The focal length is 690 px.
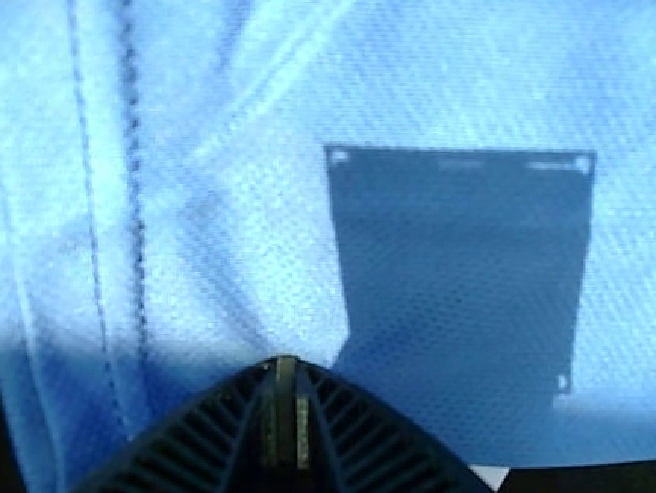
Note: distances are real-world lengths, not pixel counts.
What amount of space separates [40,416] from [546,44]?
0.11 meters

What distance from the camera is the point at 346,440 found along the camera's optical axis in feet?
0.33

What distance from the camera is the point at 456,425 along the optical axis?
0.428ft

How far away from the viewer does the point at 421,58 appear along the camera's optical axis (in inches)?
4.63

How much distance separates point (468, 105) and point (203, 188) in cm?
4.8

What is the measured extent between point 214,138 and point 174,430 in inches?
1.88

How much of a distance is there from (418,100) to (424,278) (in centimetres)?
3.2

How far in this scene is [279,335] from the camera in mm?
126

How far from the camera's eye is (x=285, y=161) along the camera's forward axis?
4.71 inches

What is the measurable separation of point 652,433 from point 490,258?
49 mm

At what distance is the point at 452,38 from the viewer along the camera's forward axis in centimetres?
11.7

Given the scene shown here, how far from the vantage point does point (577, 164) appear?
0.13 metres

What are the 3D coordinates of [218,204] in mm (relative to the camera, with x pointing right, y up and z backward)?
(-19, 7, -121)

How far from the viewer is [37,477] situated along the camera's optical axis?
0.13 m

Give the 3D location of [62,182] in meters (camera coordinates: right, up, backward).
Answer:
(-0.044, 0.011, -0.116)

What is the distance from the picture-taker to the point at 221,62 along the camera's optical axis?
0.12 metres

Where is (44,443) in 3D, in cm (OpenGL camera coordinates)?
(-5.2, -3.6, -12.9)
